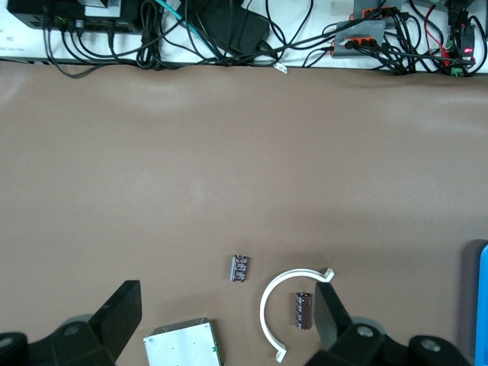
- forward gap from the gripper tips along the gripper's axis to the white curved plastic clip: 38.7cm
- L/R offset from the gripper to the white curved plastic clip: Right: 11.3cm
